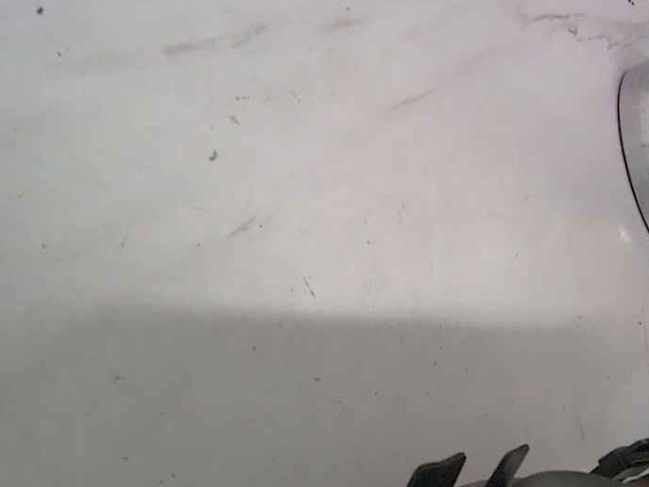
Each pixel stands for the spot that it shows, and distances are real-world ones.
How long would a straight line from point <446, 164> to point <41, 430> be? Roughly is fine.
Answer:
20 centimetres
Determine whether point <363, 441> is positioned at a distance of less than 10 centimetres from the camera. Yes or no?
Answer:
no
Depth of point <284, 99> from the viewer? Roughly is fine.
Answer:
22 centimetres
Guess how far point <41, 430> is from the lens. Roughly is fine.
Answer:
14 centimetres
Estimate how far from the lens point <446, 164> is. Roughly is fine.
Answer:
28 centimetres
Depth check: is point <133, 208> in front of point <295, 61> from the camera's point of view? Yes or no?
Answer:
yes
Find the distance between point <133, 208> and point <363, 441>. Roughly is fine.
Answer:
10 centimetres
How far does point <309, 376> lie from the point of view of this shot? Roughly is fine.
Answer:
20 centimetres
